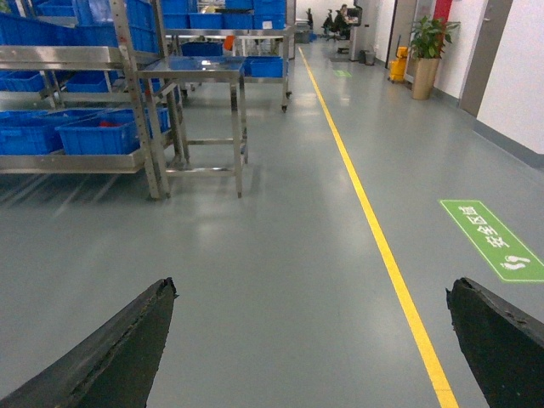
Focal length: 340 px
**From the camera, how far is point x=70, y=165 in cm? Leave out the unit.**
188.3

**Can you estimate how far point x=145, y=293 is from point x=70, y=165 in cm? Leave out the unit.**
213.5

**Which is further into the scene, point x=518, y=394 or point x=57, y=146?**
point x=57, y=146

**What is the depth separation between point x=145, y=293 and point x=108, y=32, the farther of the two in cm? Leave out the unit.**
192.7

